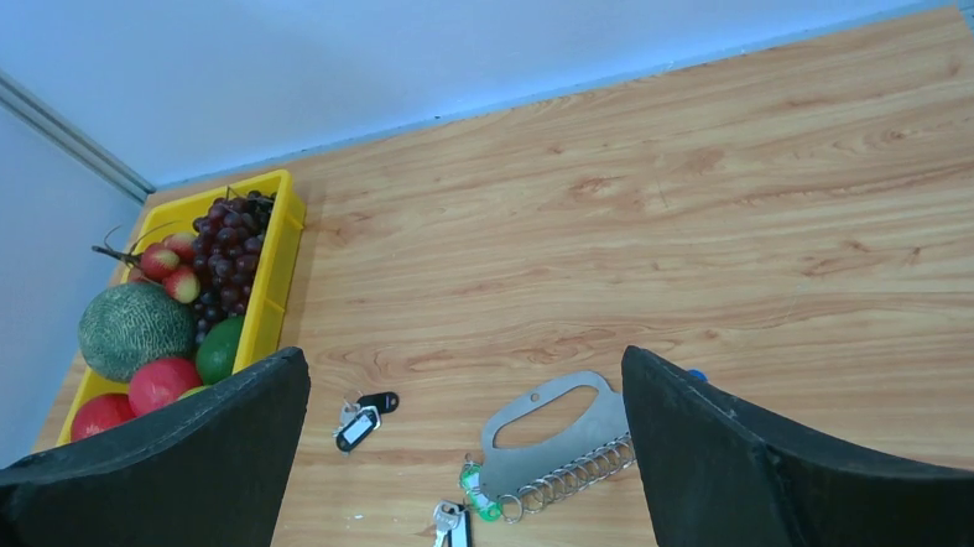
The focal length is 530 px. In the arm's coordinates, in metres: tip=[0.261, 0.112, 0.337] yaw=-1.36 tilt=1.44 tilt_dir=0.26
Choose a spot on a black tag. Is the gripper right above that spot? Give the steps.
Black tag: at (453, 532)
Going straight down, the gripper lands at: (609, 523)
Offset right in the image ≈ -0.129 m
Offset up in the image ≈ -0.001 m
Image right, in the arm's axes = (cos(yaw), sin(yaw)) = (cos(-1.36), sin(-1.36)) = (0.209, -0.978)
Image up, in the arm's axes = (-sin(yaw), cos(yaw)) = (0.978, 0.209)
Move = offset right · image right + offset up · image up = -0.129 · (0.209, -0.978) + (-0.001) · (0.978, 0.209) = (-0.028, 0.126) m
New position = tip + move = (0.261, 0.112) + (-0.028, 0.126) = (0.233, 0.238) m
Length of the move = √((-0.028)² + 0.126²) = 0.129 m
Lined up (within 0.02 m)? 0.129 ≥ 0.02, so no
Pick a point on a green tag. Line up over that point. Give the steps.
Green tag: at (478, 493)
Going straight down, the gripper lands at: (609, 523)
Offset right in the image ≈ -0.106 m
Offset up in the image ≈ 0.029 m
Image right, in the arm's axes = (cos(yaw), sin(yaw)) = (cos(-1.36), sin(-1.36)) = (0.209, -0.978)
Image up, in the arm's axes = (-sin(yaw), cos(yaw)) = (0.978, 0.209)
Move = offset right · image right + offset up · image up = -0.106 · (0.209, -0.978) + 0.029 · (0.978, 0.209) = (0.006, 0.110) m
New position = tip + move = (0.261, 0.112) + (0.006, 0.110) = (0.267, 0.222) m
Length of the move = √(0.006² + 0.110²) = 0.110 m
Already lined up (within 0.02 m)? 0.110 ≥ 0.02, so no
